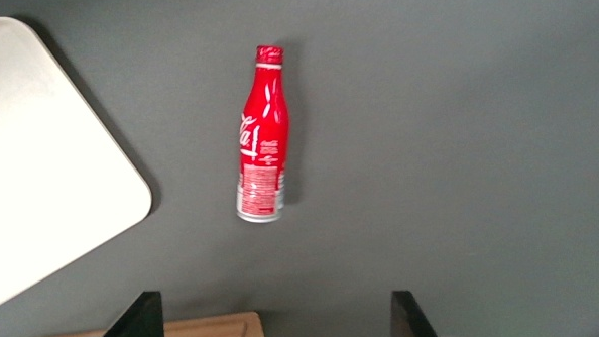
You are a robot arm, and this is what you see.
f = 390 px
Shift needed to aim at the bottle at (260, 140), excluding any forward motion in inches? left 1.1 inches and up 1.8 inches
